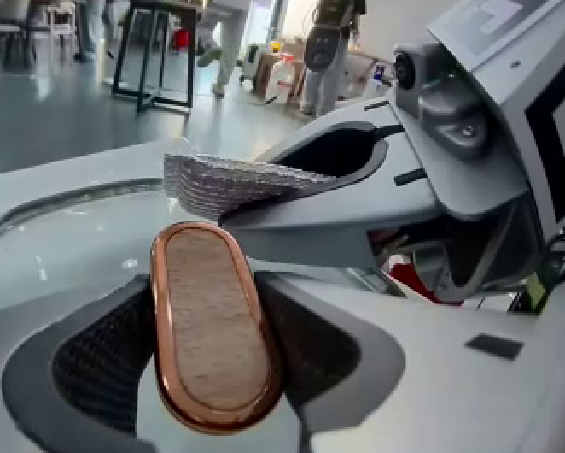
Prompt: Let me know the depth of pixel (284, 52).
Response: about 112.5 in

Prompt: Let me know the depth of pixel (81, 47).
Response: about 68.8 in

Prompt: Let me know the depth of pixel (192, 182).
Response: about 4.7 in

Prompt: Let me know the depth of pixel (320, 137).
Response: about 5.8 in

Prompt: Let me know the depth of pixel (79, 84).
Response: about 54.4 in

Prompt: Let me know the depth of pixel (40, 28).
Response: about 46.5 in

